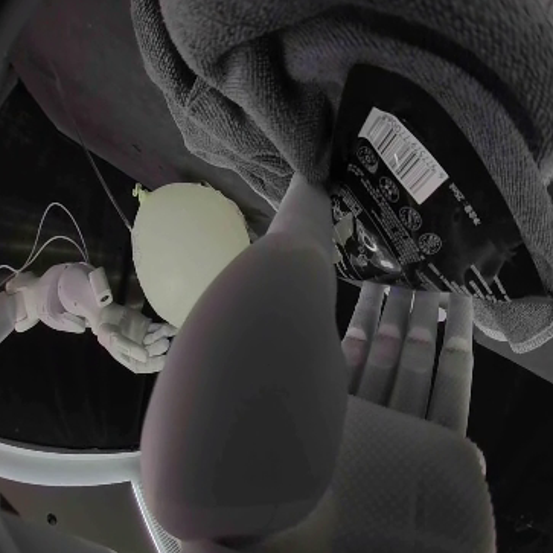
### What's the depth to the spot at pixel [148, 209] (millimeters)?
Around 224 mm

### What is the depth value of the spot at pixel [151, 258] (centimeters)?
Around 22.6 cm

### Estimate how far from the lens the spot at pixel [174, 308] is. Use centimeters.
Around 25.1 cm

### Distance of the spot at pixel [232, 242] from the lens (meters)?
Around 0.263 m

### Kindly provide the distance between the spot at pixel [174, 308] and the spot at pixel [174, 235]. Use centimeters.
Around 7.4 cm

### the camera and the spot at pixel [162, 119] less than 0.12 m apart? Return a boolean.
False

